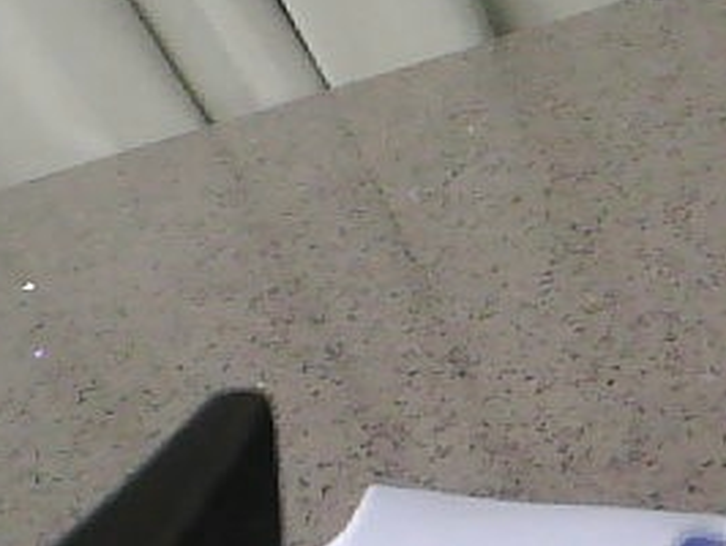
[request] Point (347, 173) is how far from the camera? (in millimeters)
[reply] 628mm.
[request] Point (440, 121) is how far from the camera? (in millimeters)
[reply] 626mm.
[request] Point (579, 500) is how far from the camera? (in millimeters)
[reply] 389mm.
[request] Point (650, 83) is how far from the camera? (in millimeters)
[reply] 564mm.
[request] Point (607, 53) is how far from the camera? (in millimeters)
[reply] 606mm.
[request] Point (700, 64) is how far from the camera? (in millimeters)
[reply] 559mm.
